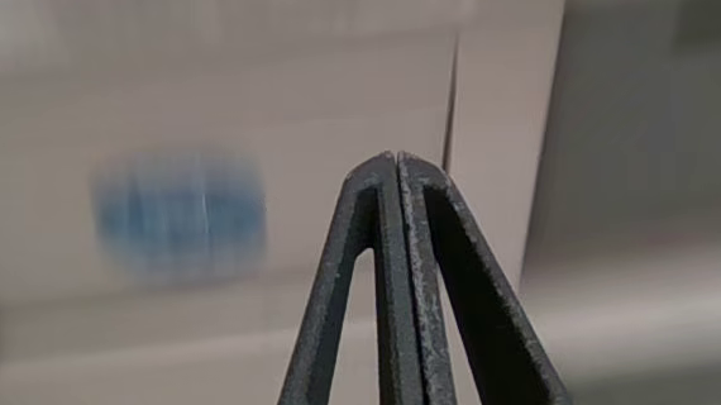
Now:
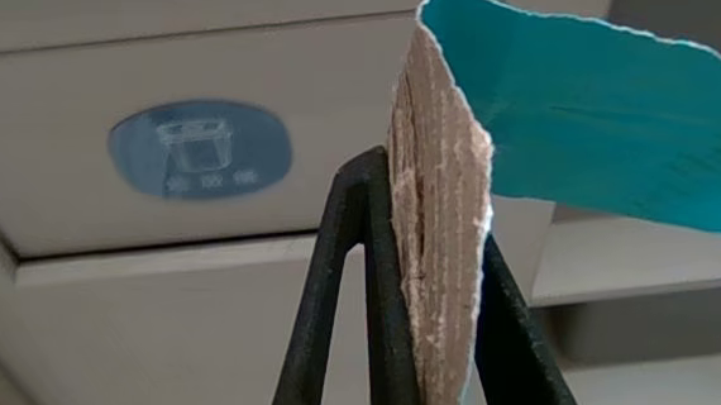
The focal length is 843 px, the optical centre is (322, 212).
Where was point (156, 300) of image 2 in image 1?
[136, 383]
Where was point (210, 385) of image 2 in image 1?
out of view
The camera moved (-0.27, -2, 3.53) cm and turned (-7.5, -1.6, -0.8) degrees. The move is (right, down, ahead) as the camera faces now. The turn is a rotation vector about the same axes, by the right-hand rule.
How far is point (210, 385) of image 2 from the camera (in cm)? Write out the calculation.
Same point in image 1: out of view, so can't triangulate
Depth by eye ≈ 71.2 cm
